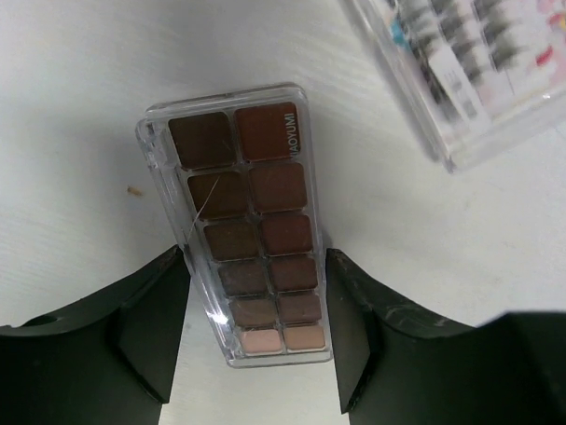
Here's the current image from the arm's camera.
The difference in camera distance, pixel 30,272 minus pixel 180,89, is 4.5 cm.
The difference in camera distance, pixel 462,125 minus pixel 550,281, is -4.4 cm.
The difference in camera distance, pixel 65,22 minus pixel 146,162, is -2.5 cm.
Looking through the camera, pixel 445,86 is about 10.9 cm away.
